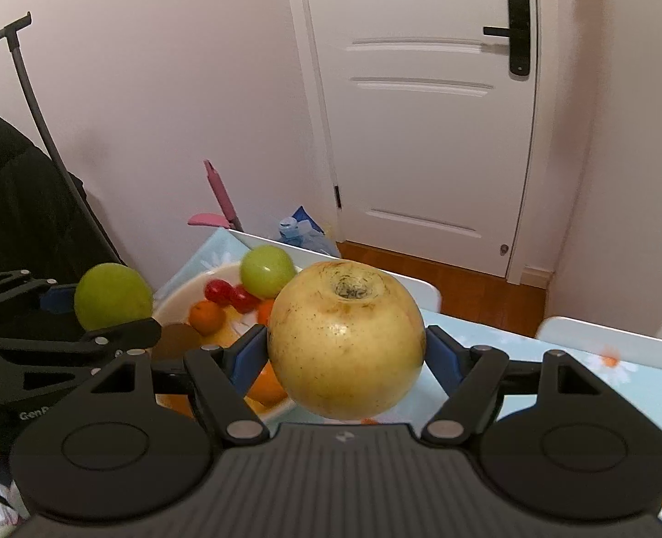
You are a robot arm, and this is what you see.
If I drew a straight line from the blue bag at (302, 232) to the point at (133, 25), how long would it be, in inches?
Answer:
About 29.7 inches
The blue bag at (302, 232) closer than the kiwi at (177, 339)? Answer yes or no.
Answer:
No
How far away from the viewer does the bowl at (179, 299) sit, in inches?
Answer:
About 14.0 inches
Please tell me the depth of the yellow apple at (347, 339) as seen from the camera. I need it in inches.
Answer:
About 4.3 inches
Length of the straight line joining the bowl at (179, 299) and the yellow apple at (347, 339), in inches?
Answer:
About 11.9 inches
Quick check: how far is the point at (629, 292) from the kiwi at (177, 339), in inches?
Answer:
About 24.6 inches
